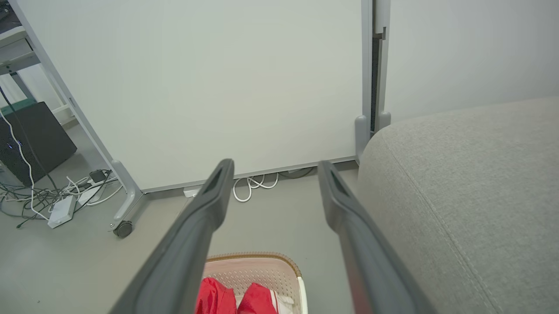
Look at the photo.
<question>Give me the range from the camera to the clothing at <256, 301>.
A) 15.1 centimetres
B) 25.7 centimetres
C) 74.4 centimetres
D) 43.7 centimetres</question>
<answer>D) 43.7 centimetres</answer>
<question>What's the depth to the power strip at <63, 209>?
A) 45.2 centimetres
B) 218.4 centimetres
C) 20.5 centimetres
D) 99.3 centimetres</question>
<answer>D) 99.3 centimetres</answer>
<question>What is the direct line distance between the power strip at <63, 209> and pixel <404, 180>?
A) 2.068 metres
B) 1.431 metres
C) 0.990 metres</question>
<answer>B) 1.431 metres</answer>
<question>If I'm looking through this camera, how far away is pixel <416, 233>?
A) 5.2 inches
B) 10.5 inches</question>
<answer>B) 10.5 inches</answer>
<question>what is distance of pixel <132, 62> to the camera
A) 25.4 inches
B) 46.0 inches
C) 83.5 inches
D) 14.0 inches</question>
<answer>A) 25.4 inches</answer>
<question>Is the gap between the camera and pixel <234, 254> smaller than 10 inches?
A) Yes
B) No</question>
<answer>B) No</answer>
